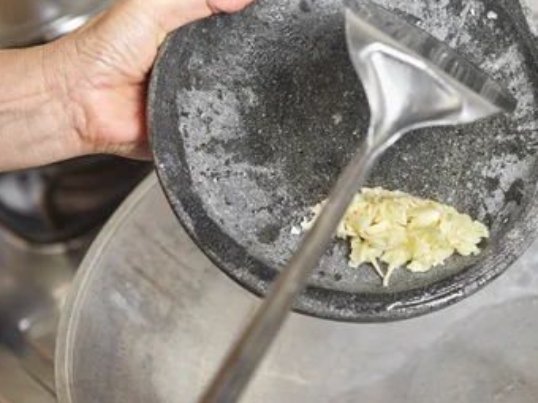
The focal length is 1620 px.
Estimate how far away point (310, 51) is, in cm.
78.6
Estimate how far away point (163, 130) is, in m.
0.752
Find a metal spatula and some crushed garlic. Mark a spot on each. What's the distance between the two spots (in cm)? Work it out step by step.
Metal spatula: at (394, 111), depth ≈ 74.0 cm
Crushed garlic: at (404, 231), depth ≈ 76.2 cm
Gap across the image ≈ 5.5 cm
Depth gap = 76.2 - 74.0 = 2.2 cm
Distance = √(gap across the image² + depth gap²) = √(5.5² + 2.2²) = 5.9 cm
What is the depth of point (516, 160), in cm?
77.7
